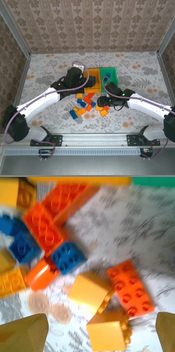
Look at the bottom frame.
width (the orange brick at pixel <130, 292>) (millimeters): 32
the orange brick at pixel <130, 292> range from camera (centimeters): 16.2
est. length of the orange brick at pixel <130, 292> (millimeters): 63
